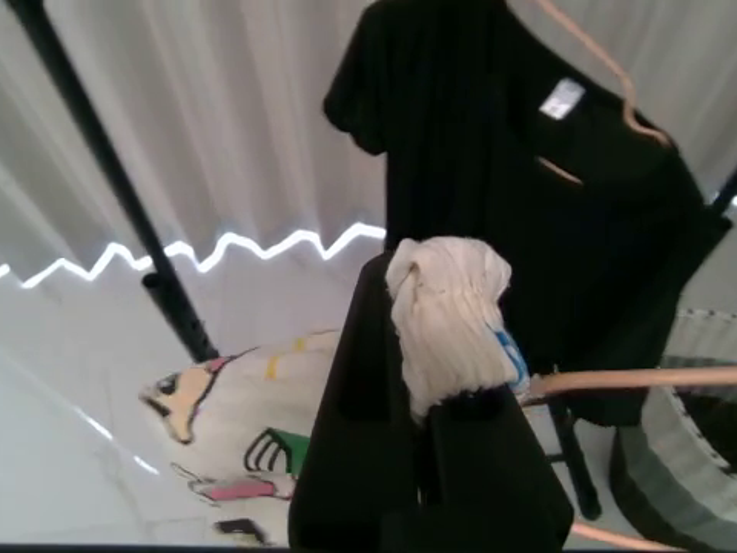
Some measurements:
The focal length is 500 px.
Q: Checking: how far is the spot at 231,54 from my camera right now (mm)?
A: ~1030 millimeters.
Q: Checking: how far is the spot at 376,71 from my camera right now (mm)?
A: ~563 millimeters.
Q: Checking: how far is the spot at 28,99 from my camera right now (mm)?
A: ~1104 millimeters.
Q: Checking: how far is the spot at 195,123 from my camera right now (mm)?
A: ~1318 millimeters.
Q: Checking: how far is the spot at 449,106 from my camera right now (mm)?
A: ~520 millimeters.
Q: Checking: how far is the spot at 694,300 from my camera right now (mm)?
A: ~1481 millimeters.
